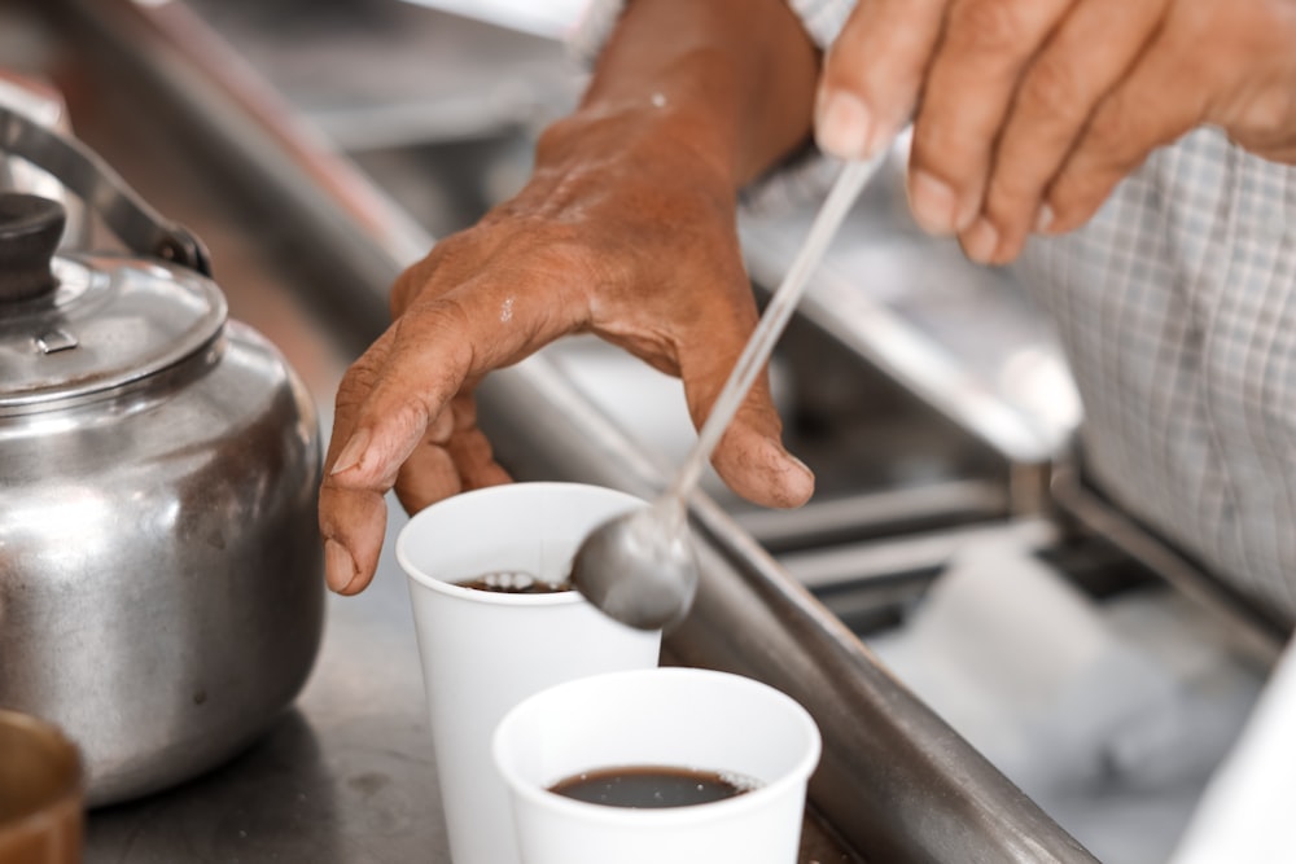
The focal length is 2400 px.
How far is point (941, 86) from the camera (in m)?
0.584
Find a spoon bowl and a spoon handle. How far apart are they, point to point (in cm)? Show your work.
Spoon bowl: pixel (640, 566), depth ≈ 56.5 cm
Spoon handle: pixel (775, 319), depth ≈ 59.4 cm
Offset across the image ≈ 6.8 cm
Depth offset = 59.4 - 56.5 = 2.9 cm
Distance = √(offset across the image² + depth offset²) = √(6.8² + 2.9²) = 7.4 cm
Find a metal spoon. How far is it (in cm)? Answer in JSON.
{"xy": [657, 533], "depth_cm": 57.4}
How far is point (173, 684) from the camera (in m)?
0.641
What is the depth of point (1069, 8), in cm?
57.8
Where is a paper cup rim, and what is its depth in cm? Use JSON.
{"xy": [662, 814], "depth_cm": 49.4}
